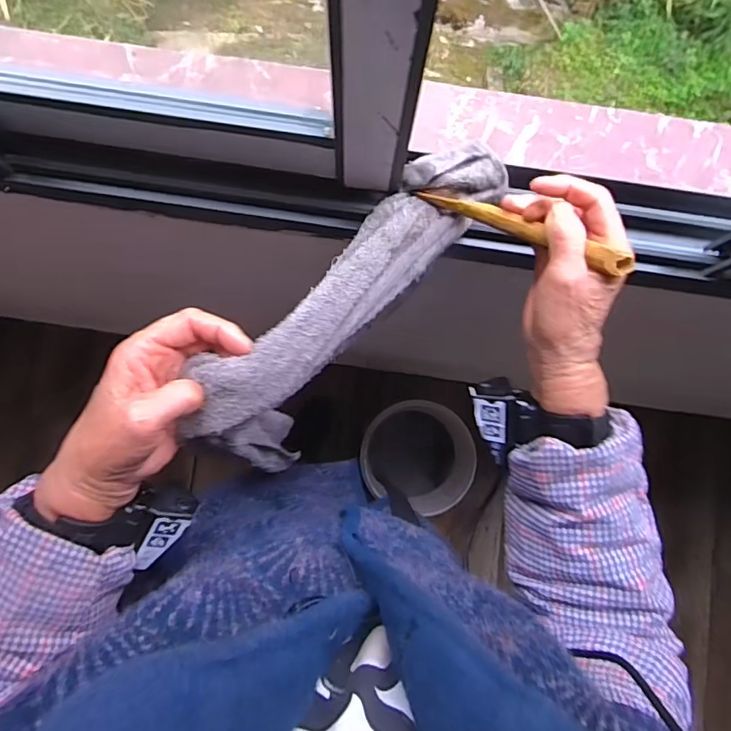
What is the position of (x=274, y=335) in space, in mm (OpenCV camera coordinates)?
(-58, -19, 325)

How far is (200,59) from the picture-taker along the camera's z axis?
0.461 meters

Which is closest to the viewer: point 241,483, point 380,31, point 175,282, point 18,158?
point 380,31

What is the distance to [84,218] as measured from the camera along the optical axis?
173.2 cm

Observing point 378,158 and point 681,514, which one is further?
point 681,514

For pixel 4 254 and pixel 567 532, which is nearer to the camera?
pixel 567 532

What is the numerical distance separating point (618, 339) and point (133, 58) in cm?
151.6

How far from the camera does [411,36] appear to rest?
25.7cm

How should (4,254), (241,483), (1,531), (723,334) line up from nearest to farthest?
(1,531), (241,483), (723,334), (4,254)

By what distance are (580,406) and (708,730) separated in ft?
5.099

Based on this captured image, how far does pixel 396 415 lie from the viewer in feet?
4.018

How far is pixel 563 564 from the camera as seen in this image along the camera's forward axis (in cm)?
36.5

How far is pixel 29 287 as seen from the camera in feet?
5.364

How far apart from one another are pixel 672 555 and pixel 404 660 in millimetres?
1523

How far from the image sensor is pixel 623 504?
0.356m

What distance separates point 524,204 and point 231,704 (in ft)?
1.096

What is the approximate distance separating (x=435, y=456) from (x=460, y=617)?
2.885ft

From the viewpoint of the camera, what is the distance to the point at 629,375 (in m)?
1.612

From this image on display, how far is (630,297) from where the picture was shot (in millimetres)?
1494

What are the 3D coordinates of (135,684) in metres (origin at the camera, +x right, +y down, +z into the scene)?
(-0.077, 0.107, 0.170)

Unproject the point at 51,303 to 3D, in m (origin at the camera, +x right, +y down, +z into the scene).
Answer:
(-1.050, -0.209, 1.698)

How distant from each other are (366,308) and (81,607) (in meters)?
0.273
